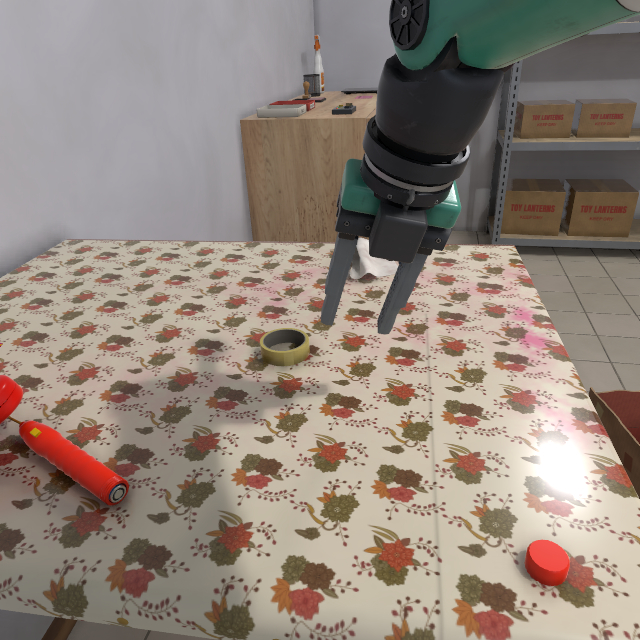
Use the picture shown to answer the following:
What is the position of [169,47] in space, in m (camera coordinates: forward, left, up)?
(1.373, 0.399, 0.723)

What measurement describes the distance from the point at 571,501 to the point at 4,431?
50.5cm

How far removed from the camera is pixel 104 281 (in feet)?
2.659

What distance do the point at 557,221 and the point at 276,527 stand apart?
2.793 meters

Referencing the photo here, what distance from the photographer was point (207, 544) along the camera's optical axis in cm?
37.3

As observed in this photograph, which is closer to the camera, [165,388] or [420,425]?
[420,425]

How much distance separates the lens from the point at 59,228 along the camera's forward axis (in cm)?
101.0

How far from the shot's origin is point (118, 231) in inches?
47.25

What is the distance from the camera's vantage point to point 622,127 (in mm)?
2532

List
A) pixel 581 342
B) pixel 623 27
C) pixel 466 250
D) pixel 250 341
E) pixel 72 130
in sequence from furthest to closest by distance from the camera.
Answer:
1. pixel 623 27
2. pixel 581 342
3. pixel 72 130
4. pixel 466 250
5. pixel 250 341

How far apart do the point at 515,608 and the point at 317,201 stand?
176.5 cm

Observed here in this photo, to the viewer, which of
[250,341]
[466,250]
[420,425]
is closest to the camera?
[420,425]

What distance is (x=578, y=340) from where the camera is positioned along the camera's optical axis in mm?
2037

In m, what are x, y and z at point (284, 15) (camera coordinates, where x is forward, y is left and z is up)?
(2.334, 0.160, 1.373)

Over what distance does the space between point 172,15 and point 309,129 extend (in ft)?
1.978

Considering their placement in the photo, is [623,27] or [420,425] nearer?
[420,425]

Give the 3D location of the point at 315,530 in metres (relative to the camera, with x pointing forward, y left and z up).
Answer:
(0.380, 0.003, -0.155)

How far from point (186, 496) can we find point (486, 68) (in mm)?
364

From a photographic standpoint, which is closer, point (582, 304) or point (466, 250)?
point (466, 250)

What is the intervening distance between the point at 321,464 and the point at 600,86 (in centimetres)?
304.4

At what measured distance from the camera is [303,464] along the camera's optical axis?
0.440 metres

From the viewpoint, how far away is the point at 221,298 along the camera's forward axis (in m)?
0.738

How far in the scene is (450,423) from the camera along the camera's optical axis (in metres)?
0.479
